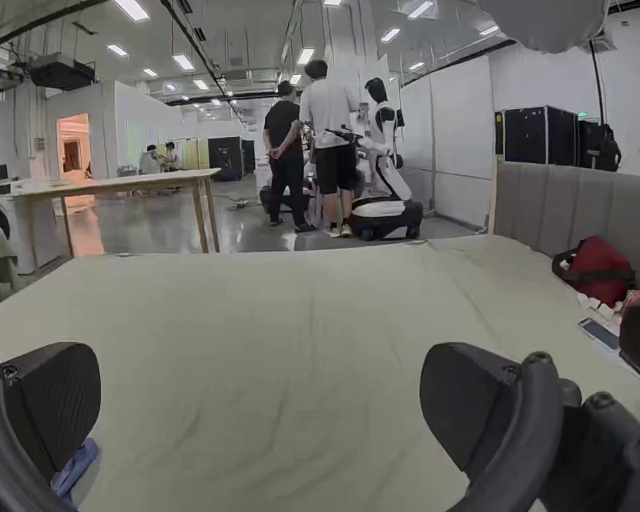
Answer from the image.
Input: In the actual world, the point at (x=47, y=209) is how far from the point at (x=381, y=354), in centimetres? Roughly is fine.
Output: ~291 centimetres
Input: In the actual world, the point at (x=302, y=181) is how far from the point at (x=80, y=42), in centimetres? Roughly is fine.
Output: ~703 centimetres
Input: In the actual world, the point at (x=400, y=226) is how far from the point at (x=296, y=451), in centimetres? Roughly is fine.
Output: ~247 centimetres
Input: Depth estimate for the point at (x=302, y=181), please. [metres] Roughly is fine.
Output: Estimated at 2.86 metres.
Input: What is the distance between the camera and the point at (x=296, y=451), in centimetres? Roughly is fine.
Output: It's about 35 centimetres away.
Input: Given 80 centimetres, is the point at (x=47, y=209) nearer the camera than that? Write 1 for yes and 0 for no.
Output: 0
